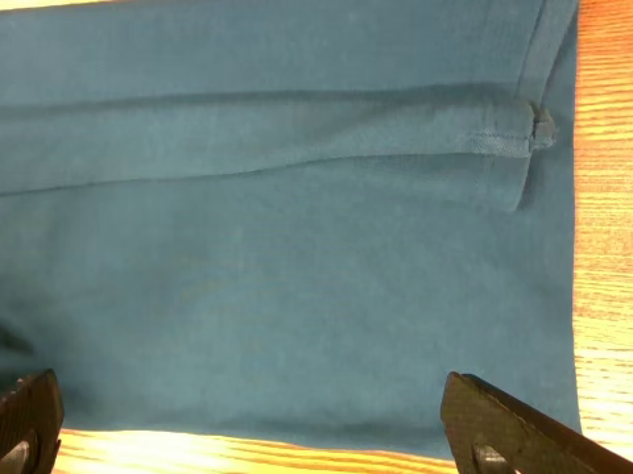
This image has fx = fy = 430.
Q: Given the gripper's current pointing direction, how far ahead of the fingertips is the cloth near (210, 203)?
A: Something like 20.3 cm.
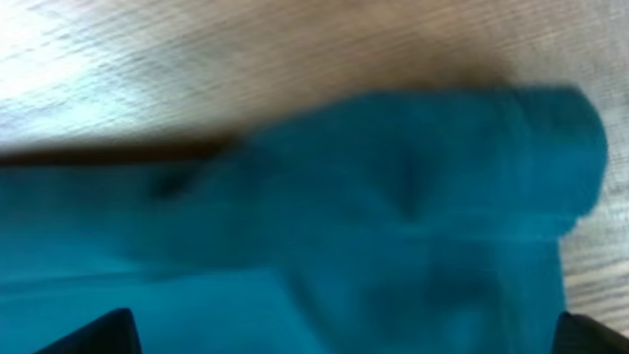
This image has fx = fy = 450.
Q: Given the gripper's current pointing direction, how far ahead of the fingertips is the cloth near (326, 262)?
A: Something like 4.3 cm.
